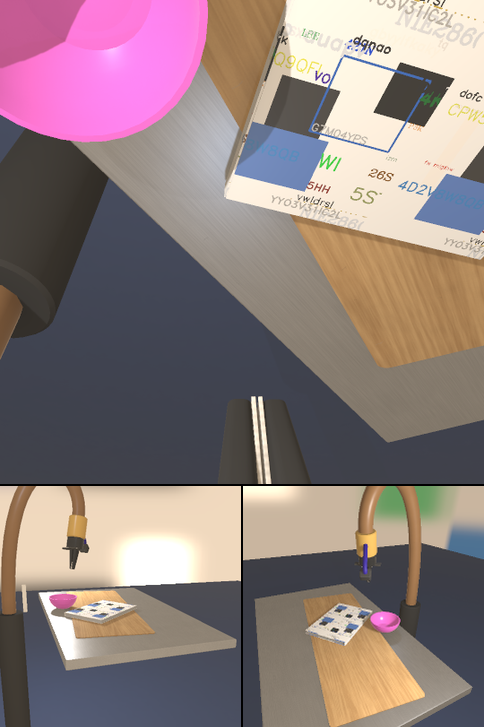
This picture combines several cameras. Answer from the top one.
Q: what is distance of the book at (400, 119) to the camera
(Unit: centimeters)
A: 22.4
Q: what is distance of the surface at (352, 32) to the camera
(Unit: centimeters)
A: 19.6
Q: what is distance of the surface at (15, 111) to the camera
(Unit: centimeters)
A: 19.1
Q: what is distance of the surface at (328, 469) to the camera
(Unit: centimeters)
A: 251.4
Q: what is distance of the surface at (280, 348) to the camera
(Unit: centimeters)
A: 176.2
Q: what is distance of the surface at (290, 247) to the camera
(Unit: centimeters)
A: 30.2
